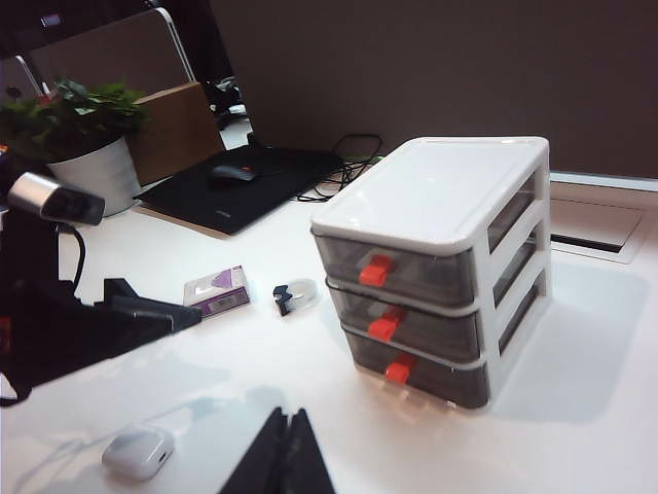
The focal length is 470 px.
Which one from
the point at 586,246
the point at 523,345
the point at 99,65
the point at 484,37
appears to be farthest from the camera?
the point at 99,65

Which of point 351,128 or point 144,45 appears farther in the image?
point 144,45

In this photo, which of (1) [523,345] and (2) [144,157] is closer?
(1) [523,345]

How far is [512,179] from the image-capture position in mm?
333

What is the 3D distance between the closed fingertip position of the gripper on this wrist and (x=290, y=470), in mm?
14

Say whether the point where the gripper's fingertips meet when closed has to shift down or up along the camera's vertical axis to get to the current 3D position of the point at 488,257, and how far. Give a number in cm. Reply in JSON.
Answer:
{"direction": "up", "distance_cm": 2.9}

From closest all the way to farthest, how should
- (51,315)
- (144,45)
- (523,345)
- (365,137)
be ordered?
(51,315) → (523,345) → (365,137) → (144,45)

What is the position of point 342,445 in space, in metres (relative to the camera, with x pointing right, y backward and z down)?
(0.006, -0.363, 0.154)

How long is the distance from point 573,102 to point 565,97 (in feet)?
0.034

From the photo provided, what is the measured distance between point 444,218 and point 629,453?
19.5 cm

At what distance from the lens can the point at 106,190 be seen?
3.073 feet

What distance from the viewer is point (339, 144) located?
873 millimetres

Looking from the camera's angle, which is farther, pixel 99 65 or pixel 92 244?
pixel 99 65

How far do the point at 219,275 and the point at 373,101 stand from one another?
1.269ft

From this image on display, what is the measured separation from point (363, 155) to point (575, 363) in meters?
0.553

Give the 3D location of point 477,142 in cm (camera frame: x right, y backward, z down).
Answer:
(12.5, -41.1, -9.0)

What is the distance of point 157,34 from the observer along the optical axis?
111.1 cm

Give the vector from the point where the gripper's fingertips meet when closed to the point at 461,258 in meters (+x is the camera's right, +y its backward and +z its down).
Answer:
(0.087, -0.193, -0.029)

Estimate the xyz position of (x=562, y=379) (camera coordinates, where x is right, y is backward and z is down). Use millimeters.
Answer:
(178, -367, 104)

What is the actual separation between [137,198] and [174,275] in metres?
0.338

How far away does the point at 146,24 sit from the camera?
3.686 feet

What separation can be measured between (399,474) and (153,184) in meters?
0.917

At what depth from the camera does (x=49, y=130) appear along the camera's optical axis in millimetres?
856

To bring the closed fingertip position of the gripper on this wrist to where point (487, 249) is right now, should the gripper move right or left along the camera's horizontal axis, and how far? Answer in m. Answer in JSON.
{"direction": "right", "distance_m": 0.110}

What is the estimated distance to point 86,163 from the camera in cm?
89.6

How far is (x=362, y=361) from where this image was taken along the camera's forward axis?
41.8cm

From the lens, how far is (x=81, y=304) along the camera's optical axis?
11.18 inches
